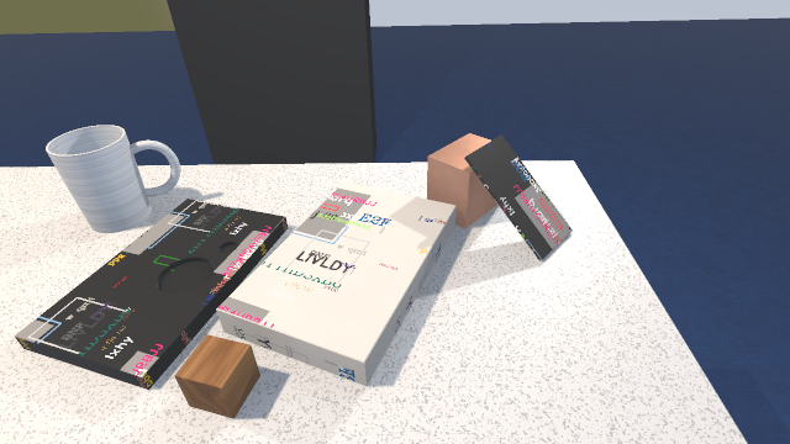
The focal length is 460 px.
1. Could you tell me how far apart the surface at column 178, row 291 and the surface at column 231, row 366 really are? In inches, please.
5 inches
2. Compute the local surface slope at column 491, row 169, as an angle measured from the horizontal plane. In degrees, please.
39 degrees
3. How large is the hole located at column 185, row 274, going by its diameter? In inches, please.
2 inches
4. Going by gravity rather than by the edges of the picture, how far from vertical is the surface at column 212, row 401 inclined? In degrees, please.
0 degrees
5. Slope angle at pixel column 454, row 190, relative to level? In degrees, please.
90 degrees
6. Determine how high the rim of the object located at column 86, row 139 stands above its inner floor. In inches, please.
4 inches
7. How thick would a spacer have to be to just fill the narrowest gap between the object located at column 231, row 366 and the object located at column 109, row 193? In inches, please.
9 inches
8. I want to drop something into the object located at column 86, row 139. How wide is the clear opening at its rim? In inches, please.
3 inches
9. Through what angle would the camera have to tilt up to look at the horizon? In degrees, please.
36 degrees
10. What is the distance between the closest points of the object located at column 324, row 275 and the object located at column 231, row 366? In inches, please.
1 inch
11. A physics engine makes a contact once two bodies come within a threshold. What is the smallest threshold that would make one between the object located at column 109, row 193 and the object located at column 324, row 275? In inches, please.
7 inches
